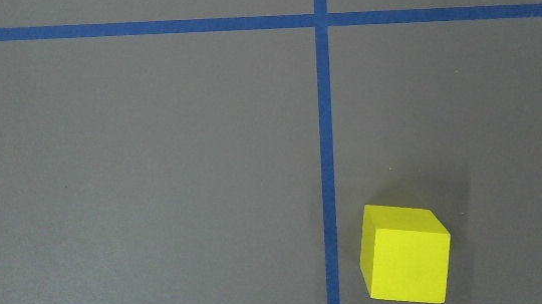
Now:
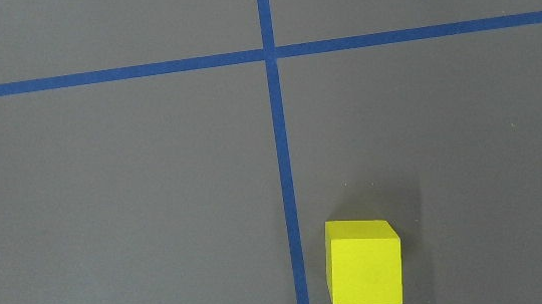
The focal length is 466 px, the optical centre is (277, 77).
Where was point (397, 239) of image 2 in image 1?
[447, 234]
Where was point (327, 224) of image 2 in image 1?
[368, 208]
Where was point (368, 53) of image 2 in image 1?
[430, 29]
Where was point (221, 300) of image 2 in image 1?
[246, 276]
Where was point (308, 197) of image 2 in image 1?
[348, 178]
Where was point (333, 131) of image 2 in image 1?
[382, 111]
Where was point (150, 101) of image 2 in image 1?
[185, 61]
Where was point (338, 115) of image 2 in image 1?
[390, 94]
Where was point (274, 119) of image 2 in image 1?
[319, 93]
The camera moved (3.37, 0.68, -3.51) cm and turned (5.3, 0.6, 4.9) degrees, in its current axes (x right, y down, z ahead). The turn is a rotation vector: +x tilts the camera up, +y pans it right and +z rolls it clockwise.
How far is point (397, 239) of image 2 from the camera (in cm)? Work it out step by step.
In image 1: (447, 234)
Lens distortion: small
Corrected for the turn = (447, 234) rotated by (-5.3, -0.6, -4.9) degrees = (462, 267)
Disparity in x = 462 - 397 = 65 px
Pixels from centre = 462 - 277 = 185 px
Depth = (focal length * move right - pixels from centre * move ahead) / disparity = (466 * 3.37 - 185 * (-3.51)) / 65 = (1570.42 - (-649.35)) / 65 = 2219.77 / 65 = 34.2 cm
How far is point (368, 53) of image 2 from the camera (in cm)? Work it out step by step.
In image 1: (430, 29)
Lens distortion: small
Corrected for the turn = (430, 29) rotated by (-5.3, -0.6, -4.9) degrees = (421, 60)
Disparity in x = 421 - 368 = 53 px
Pixels from centre = 421 - 277 = 144 px
Depth = (focal length * move right - pixels from centre * move ahead) / disparity = (466 * 3.37 - 144 * (-3.51)) / 53 = (1570.42 - (-505.44)) / 53 = 2075.86 / 53 = 39.2 cm
